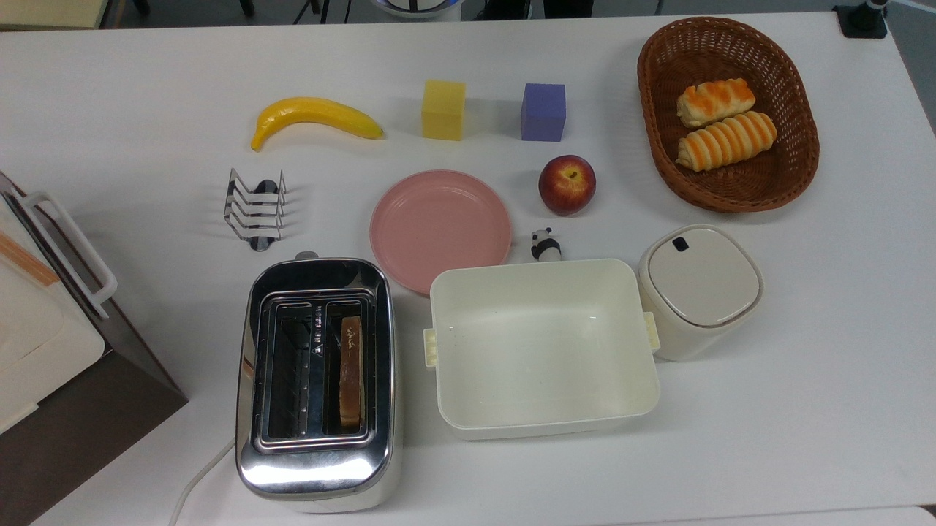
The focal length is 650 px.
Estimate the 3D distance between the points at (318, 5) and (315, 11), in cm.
0.6
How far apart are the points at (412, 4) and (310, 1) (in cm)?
9.5
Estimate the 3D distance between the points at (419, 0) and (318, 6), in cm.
9.6
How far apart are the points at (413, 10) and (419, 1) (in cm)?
1.0
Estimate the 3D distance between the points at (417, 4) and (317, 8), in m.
0.095
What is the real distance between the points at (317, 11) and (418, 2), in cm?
9.7
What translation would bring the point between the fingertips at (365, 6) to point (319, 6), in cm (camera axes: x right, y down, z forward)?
-4.3, 0.3, -0.8
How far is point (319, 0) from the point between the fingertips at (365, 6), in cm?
4.4
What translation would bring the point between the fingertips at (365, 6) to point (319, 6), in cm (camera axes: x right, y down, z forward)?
-4.3, 0.4, -0.8
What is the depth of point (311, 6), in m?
0.617
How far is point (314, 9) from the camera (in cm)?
62.1
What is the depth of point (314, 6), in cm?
61.7
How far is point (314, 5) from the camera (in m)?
0.617
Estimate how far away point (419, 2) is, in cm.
62.3
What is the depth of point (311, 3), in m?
0.615
